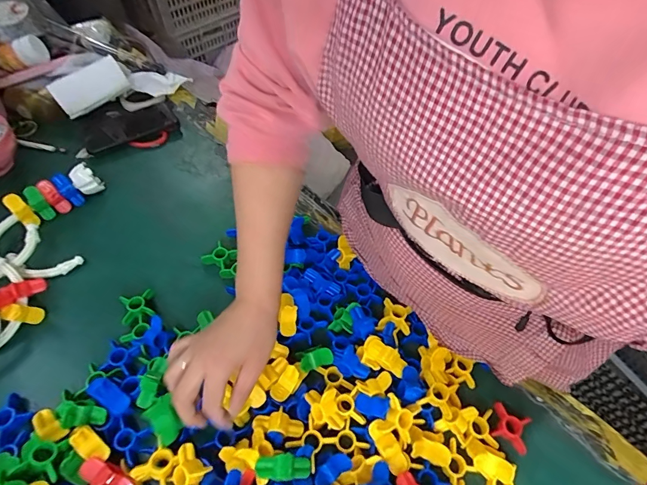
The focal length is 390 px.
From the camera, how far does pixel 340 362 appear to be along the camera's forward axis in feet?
1.572

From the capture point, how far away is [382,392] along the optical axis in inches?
17.89

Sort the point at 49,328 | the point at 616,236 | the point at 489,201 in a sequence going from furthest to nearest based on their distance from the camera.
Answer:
the point at 49,328 > the point at 489,201 > the point at 616,236

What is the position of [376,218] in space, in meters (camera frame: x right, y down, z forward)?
(0.055, -0.024, 0.395)

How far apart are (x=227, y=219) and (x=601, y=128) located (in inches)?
24.04

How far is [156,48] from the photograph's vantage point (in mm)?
1327

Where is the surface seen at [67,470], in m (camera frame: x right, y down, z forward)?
(-0.250, 0.224, 0.403)

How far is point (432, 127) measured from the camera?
0.677ft

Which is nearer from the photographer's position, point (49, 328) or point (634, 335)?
point (634, 335)

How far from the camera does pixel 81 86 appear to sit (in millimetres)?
760

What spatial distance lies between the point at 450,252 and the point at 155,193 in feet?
1.764

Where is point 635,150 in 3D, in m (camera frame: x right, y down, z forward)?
(0.124, -0.037, 0.148)

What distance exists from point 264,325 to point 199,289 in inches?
8.65

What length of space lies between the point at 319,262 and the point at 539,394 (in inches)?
13.10

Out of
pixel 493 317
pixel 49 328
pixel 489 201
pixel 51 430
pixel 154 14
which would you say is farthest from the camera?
pixel 154 14

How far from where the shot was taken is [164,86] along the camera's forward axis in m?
0.813

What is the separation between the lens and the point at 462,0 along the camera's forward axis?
6.90 inches

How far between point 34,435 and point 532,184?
51.6cm

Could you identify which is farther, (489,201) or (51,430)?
(51,430)

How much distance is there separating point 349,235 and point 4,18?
0.832m

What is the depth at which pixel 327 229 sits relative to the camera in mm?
622

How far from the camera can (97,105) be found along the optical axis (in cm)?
77.1

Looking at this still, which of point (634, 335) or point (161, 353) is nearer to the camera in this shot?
point (634, 335)
